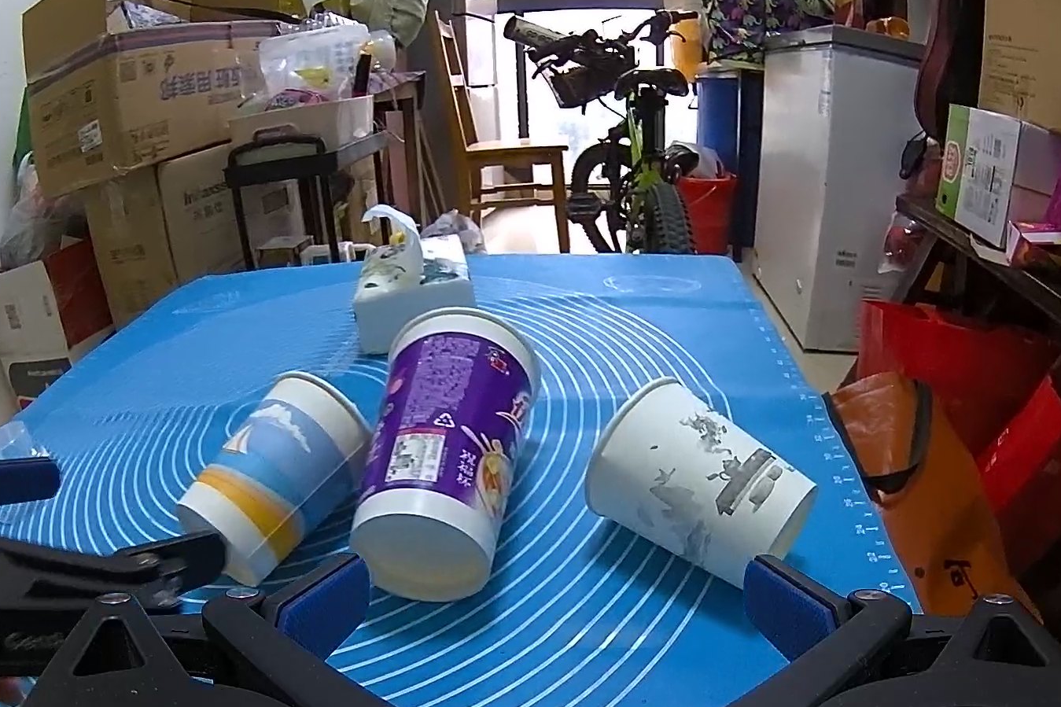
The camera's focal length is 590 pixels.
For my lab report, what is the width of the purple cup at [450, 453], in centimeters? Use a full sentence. The purple cup at [450, 453] is roughly 5.9cm across.
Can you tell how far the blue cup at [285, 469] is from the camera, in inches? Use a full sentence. The distance between the lens and the blue cup at [285, 469] is 8.9in.
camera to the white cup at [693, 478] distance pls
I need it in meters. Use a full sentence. The white cup at [693, 478] sits 0.213m from the camera.
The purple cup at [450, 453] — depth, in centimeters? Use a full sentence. The purple cup at [450, 453] lies at roughly 21.8cm from the camera.
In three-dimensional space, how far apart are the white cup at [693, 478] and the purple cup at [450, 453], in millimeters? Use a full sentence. The actual distance between the white cup at [693, 478] and the purple cup at [450, 453] is close to 91mm.
